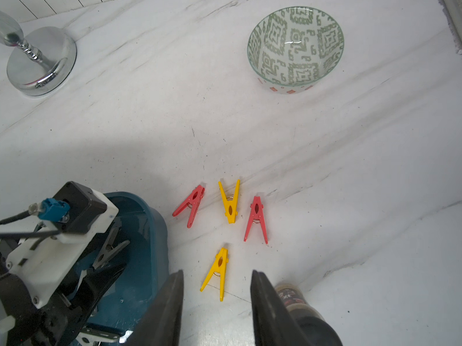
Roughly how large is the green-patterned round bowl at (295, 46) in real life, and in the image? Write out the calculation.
Actual span ≈ 11.0 cm
Edge pixels: (271, 13), (318, 80)
Span in the image = √((318 - 271)² + (80 - 13)²) = 82 px
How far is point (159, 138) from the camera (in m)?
0.32
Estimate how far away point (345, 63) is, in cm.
30.0
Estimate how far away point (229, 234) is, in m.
0.26
